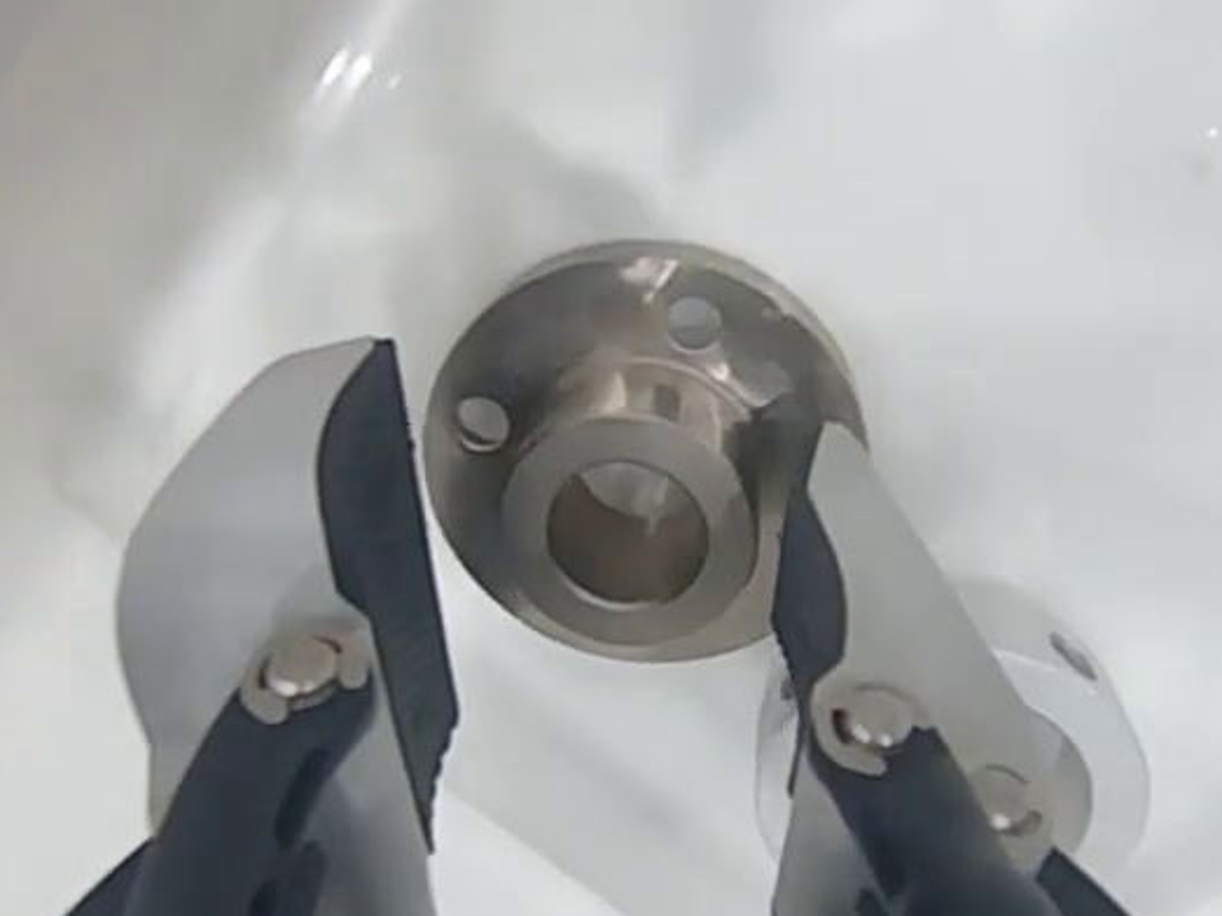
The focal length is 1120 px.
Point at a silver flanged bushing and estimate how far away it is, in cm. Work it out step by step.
Position in the image: (622, 421)
Edges: (537, 629), (725, 258)
Span in the image = sqrt((725 - 537)^2 + (629 - 258)^2) = 416 px
Physical span: about 5.0 cm
Distance from the camera = focal length * physical span / span in the image = 1120 * 5.0 / 416 = 13.5 cm
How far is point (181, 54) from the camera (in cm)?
13.6
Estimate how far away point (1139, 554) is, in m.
0.14
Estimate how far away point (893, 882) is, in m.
0.08
